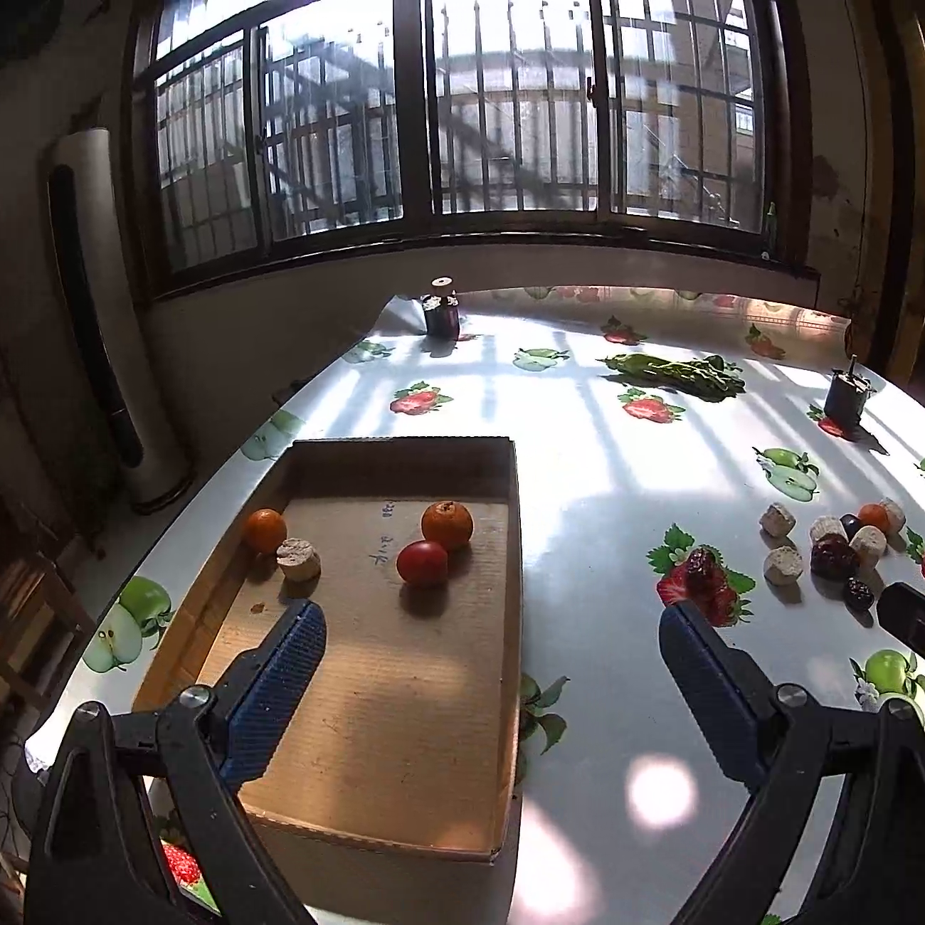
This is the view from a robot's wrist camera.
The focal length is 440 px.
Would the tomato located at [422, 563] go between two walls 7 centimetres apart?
Yep.

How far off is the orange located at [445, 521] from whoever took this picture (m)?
0.285 metres.

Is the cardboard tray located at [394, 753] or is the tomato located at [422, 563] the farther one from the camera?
The tomato.

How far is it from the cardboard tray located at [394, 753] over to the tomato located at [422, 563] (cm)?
11.5 centimetres.

